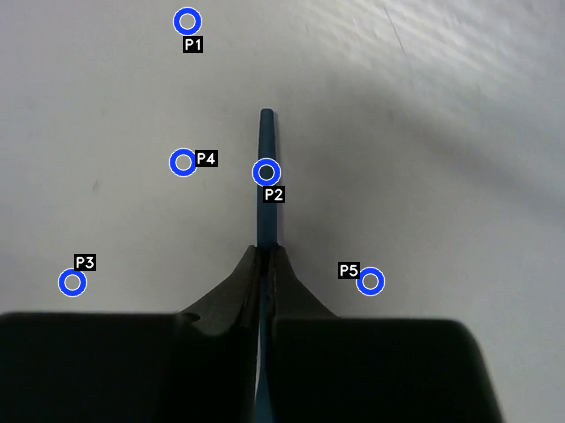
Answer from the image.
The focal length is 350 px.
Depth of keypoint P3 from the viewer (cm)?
It's about 19.9 centimeters away.
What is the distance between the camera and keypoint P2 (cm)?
It's 14.4 centimeters away.
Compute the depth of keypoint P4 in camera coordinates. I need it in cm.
Looks like 15.7 centimeters.
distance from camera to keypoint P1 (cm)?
Estimated at 13.7 centimeters.
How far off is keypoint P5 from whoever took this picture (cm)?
That's 15.6 centimeters.
